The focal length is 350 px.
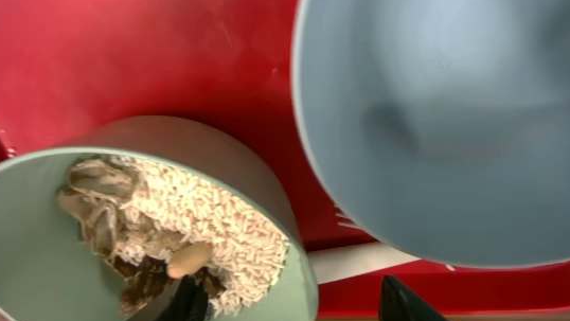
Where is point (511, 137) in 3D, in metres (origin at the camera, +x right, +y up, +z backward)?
(0.083, 0.009, -0.123)

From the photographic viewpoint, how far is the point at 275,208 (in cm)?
10.6

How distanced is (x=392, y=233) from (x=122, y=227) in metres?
0.11

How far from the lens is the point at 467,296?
16.6 centimetres

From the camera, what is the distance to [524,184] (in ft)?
0.37

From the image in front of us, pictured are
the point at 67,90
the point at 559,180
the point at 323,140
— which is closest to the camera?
the point at 323,140

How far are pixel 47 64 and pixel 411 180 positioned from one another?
135mm

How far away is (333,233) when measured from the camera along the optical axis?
0.522ft

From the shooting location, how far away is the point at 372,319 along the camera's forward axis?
0.662ft

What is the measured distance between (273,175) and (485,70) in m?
0.08

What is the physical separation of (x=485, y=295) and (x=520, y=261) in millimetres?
82

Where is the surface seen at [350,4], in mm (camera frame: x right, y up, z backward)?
(20, 49, -108)

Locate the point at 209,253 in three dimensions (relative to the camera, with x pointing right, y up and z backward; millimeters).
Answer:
(-32, -39, -144)

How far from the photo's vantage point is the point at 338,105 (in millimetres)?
106

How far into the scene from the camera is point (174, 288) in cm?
8.1

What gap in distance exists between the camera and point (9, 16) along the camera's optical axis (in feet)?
0.38

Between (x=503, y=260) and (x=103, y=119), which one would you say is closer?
(x=503, y=260)

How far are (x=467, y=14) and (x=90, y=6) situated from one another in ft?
0.40

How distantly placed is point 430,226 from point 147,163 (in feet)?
0.34

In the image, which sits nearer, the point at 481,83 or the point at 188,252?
the point at 481,83

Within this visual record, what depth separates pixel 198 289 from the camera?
3.57 inches

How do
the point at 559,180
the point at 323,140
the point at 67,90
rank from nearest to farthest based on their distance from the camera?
the point at 323,140 < the point at 559,180 < the point at 67,90

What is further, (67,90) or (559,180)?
(67,90)
